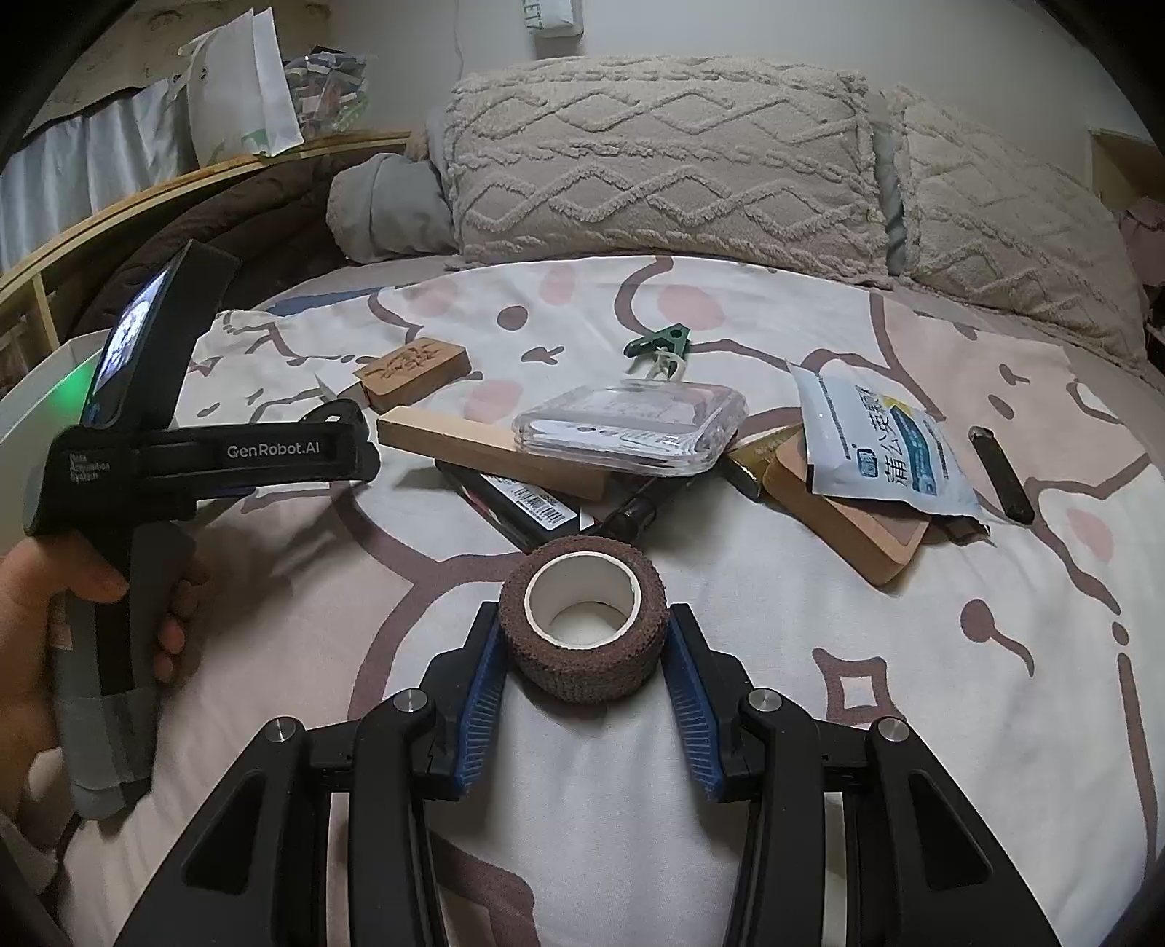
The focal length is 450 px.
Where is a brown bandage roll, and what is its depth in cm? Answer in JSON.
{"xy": [582, 620], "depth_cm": 11.9}
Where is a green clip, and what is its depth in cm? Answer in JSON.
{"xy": [662, 342], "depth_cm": 24.3}
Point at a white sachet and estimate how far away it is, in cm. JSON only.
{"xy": [882, 444], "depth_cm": 13.9}
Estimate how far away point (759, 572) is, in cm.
13.1
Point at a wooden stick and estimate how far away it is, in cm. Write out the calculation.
Pixel: (488, 452)
Edges: (488, 474), (501, 426)
Size in pixels = √((501 − 488)² + (474 − 426)²) = 50 px
Actual size ≈ 1.9 cm
Distance from the camera = focal length × actual size ÷ size in pixels = 450 × 1.9 ÷ 50 = 17.1 cm
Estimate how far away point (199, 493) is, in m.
0.102
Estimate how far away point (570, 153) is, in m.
0.488
